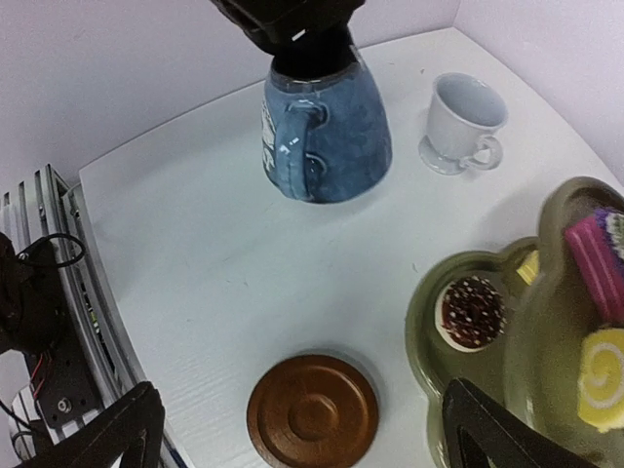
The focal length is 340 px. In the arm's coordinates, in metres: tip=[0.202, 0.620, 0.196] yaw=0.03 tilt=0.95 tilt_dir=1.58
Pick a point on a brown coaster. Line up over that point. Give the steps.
Brown coaster: at (313, 413)
Going straight down, the gripper lands at: (298, 401)
Offset right in the picture ≈ 0.013 m
Offset up in the picture ≈ -0.010 m
Picture right, in the arm's axes = (cos(yaw), sin(yaw)) = (cos(0.03), sin(0.03)) = (1.000, 0.030)
Picture up, in the arm's axes = (-sin(yaw), cos(yaw)) = (-0.030, 1.000)
Move = offset right × picture right + offset up × picture up = 0.013 × (1.000, 0.030) + (-0.010) × (-0.030, 1.000) = (0.013, -0.010) m
New position = tip + move = (0.202, 0.620) + (0.013, -0.010) = (0.215, 0.610) m
Distance to move = √(0.013² + (-0.010)²) = 0.016 m
Lined up already (within 0.02 m)? 0.016 < 0.02, so yes
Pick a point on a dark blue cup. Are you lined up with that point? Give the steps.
Dark blue cup: at (326, 134)
Going straight down, the gripper lands at: (298, 401)
Offset right in the picture ≈ 0.015 m
Offset up in the picture ≈ 0.139 m
Picture right, in the arm's axes = (cos(yaw), sin(yaw)) = (cos(0.03), sin(0.03)) = (1.000, 0.030)
Picture up, in the arm's axes = (-sin(yaw), cos(yaw)) = (-0.030, 1.000)
Move = offset right × picture right + offset up × picture up = 0.015 × (1.000, 0.030) + 0.139 × (-0.030, 1.000) = (0.011, 0.139) m
New position = tip + move = (0.202, 0.620) + (0.011, 0.139) = (0.213, 0.759) m
Distance to move = √(0.011² + 0.139²) = 0.139 m
Lined up (within 0.02 m)? 0.139 ≥ 0.02, so no
